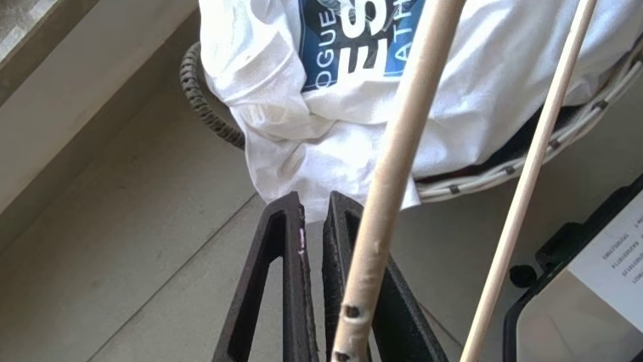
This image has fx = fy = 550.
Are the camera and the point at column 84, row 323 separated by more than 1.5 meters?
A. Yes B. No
B
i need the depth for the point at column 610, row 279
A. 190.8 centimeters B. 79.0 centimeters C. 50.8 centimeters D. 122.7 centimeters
C
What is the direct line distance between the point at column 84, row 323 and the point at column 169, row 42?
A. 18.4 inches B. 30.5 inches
A
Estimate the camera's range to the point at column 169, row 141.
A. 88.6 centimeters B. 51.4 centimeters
A
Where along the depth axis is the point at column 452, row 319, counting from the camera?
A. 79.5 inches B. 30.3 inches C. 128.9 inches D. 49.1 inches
B
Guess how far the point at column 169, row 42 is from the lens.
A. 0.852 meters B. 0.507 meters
A
